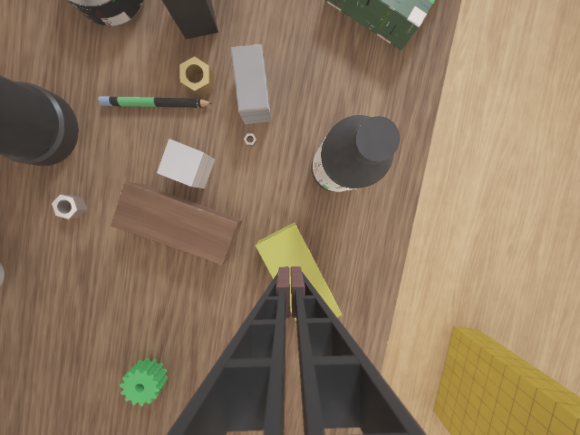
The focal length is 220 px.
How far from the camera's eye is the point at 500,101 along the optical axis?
106.6 cm

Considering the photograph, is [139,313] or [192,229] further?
[139,313]

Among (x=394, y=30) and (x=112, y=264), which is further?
(x=112, y=264)

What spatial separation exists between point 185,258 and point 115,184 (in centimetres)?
12.5

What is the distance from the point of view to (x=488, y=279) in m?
1.132

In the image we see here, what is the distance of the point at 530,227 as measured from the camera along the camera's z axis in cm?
111.6

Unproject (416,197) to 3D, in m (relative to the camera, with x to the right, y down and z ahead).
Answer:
(0.161, -0.026, 0.278)

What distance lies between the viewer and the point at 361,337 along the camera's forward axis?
29.1cm

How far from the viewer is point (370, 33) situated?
262mm

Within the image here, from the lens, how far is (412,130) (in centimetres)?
27.2

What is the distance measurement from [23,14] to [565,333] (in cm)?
217.0

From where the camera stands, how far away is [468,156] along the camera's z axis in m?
1.083

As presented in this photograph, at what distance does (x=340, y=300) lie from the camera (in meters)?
0.286

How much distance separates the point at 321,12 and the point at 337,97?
100 mm

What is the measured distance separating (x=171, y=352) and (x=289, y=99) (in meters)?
0.358

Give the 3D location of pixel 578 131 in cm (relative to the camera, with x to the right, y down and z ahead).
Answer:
(143.4, -42.5, 108.5)

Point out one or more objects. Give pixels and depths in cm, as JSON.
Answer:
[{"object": "nut", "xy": [246, 138], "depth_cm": 26.3}, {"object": "box", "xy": [294, 254], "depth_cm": 24.8}, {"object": "pen", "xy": [153, 101], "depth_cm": 25.4}, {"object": "block", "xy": [176, 222], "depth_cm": 24.2}, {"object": "bottle", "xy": [355, 153], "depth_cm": 15.6}]

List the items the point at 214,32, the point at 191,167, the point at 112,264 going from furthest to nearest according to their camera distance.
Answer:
the point at 112,264 > the point at 214,32 > the point at 191,167
